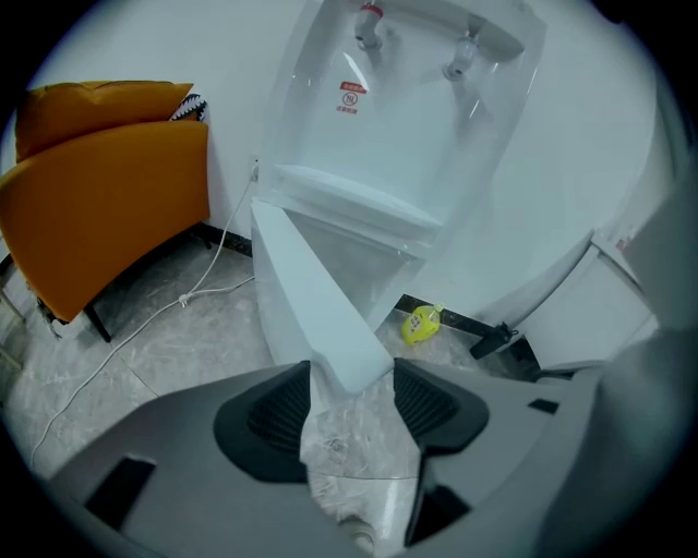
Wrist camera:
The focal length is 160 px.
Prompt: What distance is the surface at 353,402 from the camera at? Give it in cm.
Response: 39.5 centimeters

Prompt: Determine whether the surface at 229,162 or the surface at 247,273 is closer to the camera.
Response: The surface at 229,162

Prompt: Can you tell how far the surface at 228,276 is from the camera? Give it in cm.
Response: 56.7 centimeters

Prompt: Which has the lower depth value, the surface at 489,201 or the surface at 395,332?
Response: The surface at 489,201

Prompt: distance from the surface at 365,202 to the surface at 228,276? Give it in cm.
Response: 64.0 centimeters

